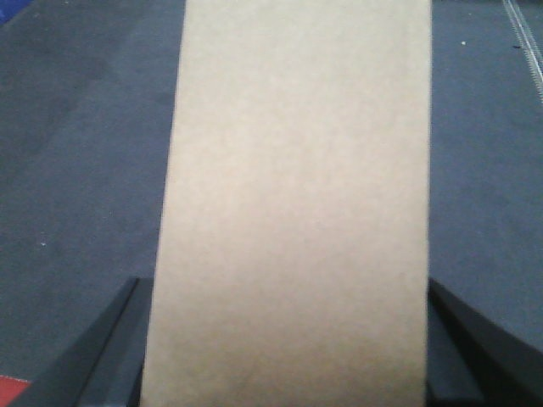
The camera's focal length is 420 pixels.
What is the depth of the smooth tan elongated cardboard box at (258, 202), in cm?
8.0
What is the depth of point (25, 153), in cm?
55.8
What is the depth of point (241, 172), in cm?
7.9
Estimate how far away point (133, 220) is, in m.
0.475
